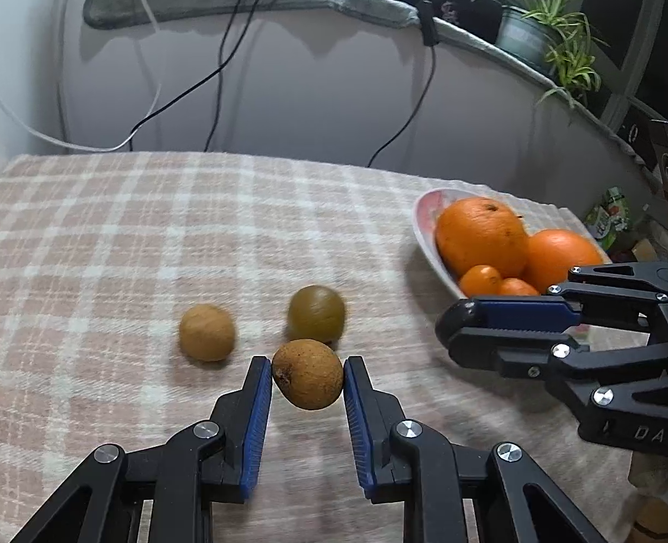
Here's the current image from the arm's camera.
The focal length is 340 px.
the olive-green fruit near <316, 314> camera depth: 0.159 meters.
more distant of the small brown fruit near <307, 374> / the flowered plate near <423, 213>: The flowered plate.
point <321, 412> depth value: 0.148 meters.
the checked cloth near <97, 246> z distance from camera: 0.176 meters.
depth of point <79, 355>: 0.126 meters.
